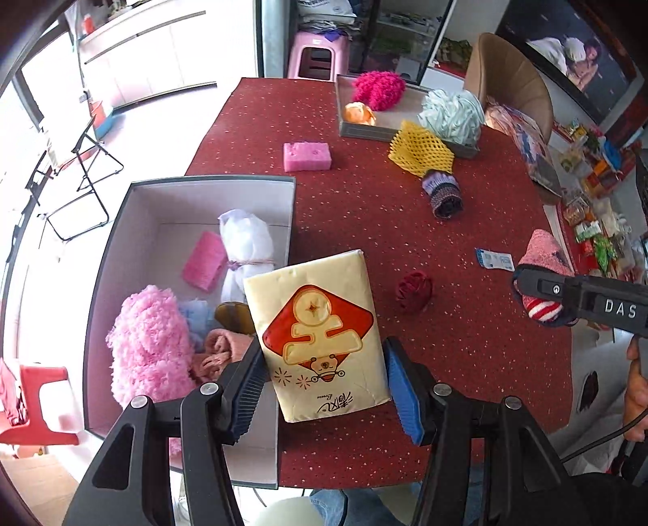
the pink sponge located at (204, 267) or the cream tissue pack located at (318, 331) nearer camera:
the cream tissue pack
